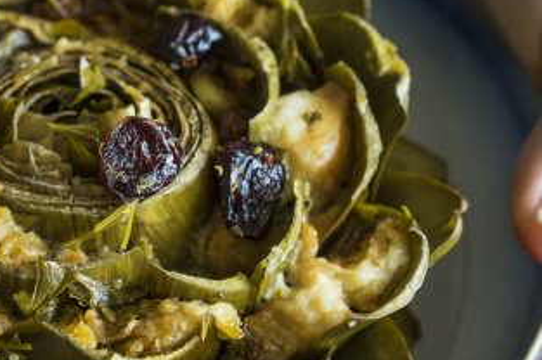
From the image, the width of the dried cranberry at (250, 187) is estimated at 1.2 cm.
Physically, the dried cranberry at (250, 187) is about 1.8 cm in length.
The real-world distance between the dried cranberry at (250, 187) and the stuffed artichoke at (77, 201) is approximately 3.2 cm.
